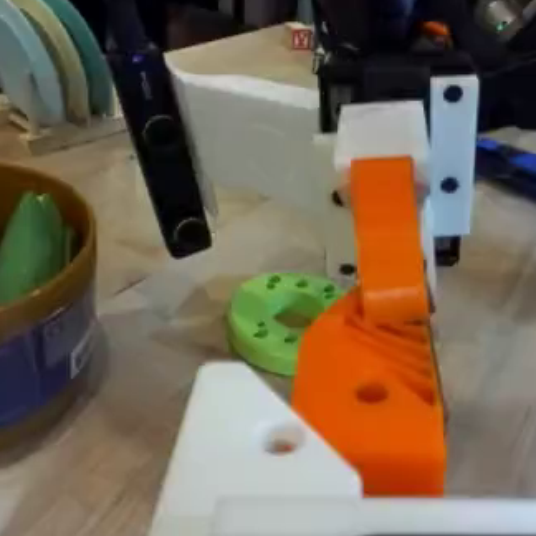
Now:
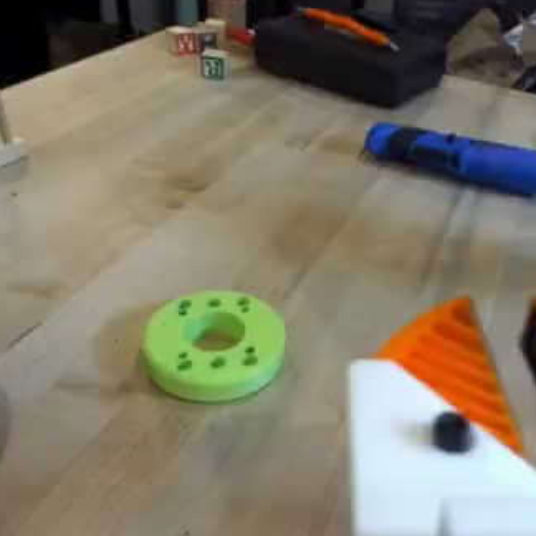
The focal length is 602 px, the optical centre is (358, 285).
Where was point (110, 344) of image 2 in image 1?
[202, 308]
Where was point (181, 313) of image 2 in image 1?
[269, 287]
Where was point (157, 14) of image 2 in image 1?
[270, 9]
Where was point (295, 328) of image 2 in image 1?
hidden
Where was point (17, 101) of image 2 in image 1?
hidden
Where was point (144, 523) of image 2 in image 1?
hidden
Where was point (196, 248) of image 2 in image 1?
[289, 232]
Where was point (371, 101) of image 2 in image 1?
hidden
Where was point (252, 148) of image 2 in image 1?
hidden
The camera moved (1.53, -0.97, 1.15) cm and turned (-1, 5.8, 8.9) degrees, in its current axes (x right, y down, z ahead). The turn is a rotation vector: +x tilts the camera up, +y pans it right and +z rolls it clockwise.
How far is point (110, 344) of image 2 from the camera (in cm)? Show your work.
Same point in image 1: (202, 308)
Lens distortion: small
With the camera's turn undone = (202, 308) rotated by (1, -5.8, -8.9) degrees = (140, 327)
Shift in x = 140 - 110 = 30 px
Pixels from centre = 140 - 358 = -218 px
Depth = (focal length · move right - pixels from centre · move ahead) / shift = (602 · 1.53 - (-218) · 1.15) / 30 = (921.06 - (-250.7)) / 30 = 1171.76 / 30 = 39.1 cm
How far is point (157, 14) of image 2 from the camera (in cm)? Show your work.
Same point in image 1: (270, 9)
Lens distortion: small
With the camera's turn undone = (270, 9) rotated by (1, -5.8, -8.9) degrees = (162, 12)
Shift in x = 162 - 157 = 5 px, too small to triangulate
Depth ≈ 320.4 cm
